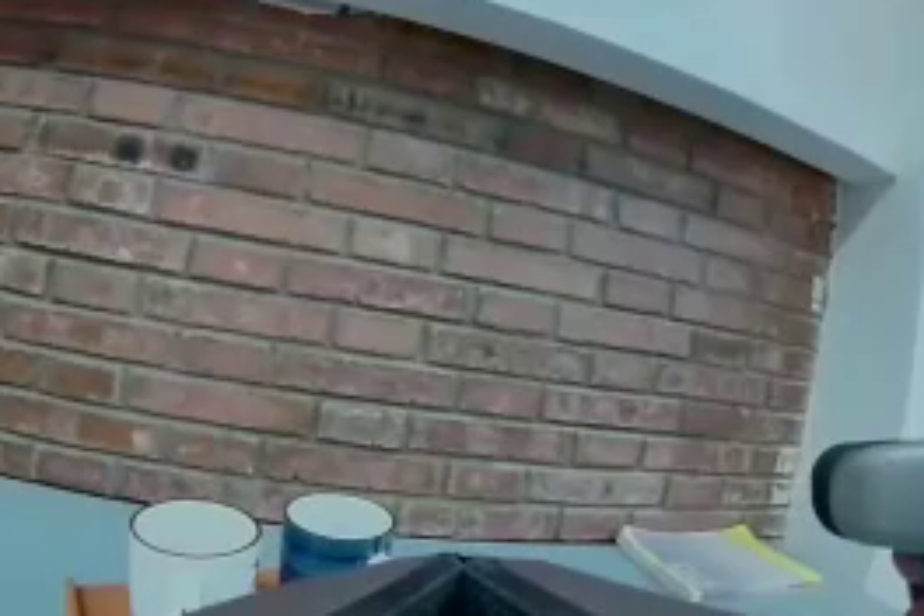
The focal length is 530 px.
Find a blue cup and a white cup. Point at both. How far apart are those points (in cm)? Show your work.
Blue cup: at (334, 533), depth: about 31.5 cm
White cup: at (176, 568), depth: about 25.1 cm
Offset across the image: about 7.5 cm
Depth offset = 31.5 - 25.1 = 6.4 cm
Straight-line distance = sqrt(offset across the image^2 + depth offset^2) = sqrt(7.5^2 + 6.4^2) = 9.9 cm
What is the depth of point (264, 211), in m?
0.625
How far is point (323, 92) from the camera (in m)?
0.636
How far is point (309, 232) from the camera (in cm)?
63.9
